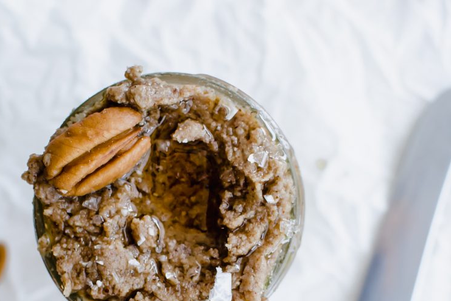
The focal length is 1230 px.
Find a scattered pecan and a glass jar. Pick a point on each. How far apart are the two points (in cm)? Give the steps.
Scattered pecan: at (95, 151), depth ≈ 29.9 cm
Glass jar: at (281, 256), depth ≈ 31.7 cm
Difference across the image ≈ 5.4 cm
Depth difference = 31.7 - 29.9 = 1.8 cm
Total distance = √(difference across the image² + depth difference²) = √(5.4² + 1.8²) = 5.7 cm
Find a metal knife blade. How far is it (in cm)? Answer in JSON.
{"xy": [387, 296], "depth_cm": 37.4}
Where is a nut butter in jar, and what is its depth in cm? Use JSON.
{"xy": [168, 208], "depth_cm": 31.7}
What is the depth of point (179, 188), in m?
0.316
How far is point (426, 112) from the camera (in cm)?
38.0
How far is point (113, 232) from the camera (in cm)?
30.3
